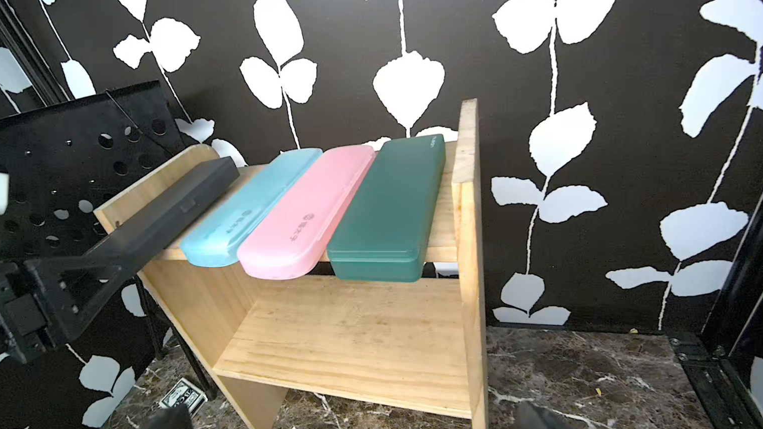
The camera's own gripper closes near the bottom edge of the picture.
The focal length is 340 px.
Query: How much farther forward along the gripper's pointing direction is the dark green case @ x=377, y=243 than the fingertips (inches)? Format: JSON
Result: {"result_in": 5.9}
Query: gripper axis vs the dark green case @ x=377, y=243: inside 0.76 in? Format: JSON
Result: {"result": false}
